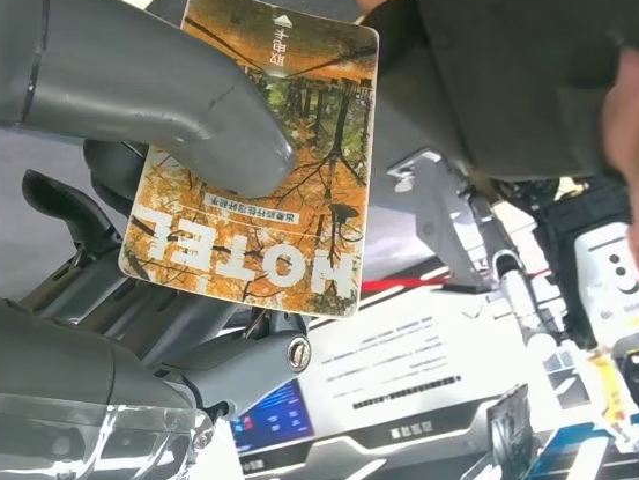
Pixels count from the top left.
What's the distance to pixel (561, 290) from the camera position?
171.1 centimeters
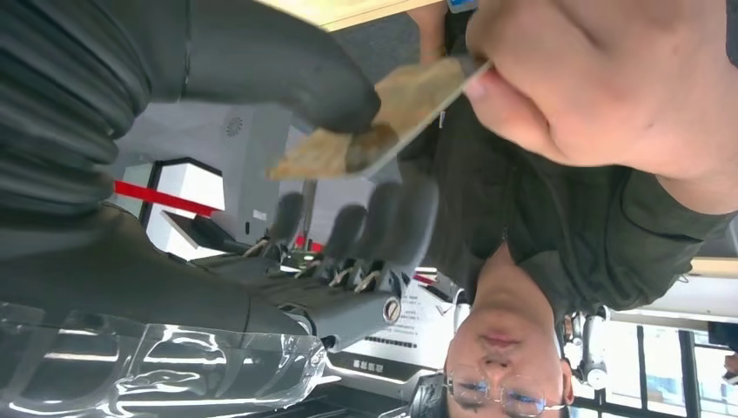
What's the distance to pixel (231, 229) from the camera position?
131.9 centimeters
